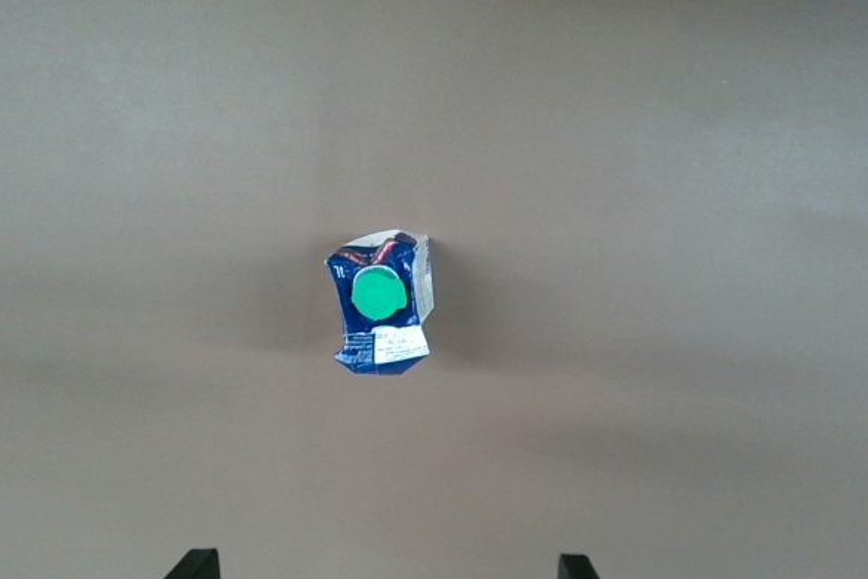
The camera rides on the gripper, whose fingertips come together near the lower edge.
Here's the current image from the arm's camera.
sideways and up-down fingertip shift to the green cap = 2 cm left / 7 cm up
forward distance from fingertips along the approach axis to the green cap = 21 cm
